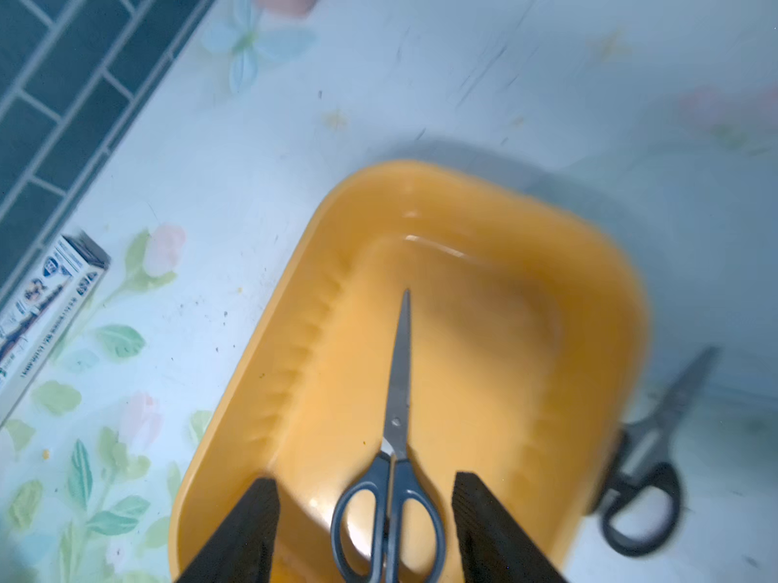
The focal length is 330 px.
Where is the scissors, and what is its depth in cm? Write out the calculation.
Position in the image: (655, 472)
Opposite edges: (619, 553), (697, 356)
Size in pixels = √((697 − 619)² + (553 − 356)²) = 212 px
Actual size ≈ 10.9 cm
Depth = focal length × actual size ÷ size in pixels = 330 × 10.9 ÷ 212 = 17.0 cm
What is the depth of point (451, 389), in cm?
20.6
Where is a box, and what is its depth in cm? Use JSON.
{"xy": [55, 288], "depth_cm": 27.2}
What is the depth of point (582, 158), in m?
0.21
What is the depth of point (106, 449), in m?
0.26
